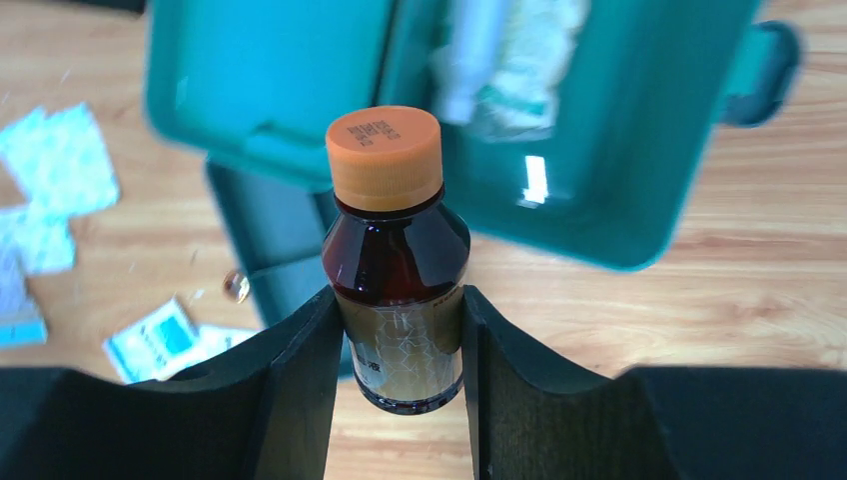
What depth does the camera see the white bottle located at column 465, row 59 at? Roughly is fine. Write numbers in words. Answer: twenty-eight centimetres
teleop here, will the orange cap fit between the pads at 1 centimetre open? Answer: no
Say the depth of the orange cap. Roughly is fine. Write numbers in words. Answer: ten centimetres
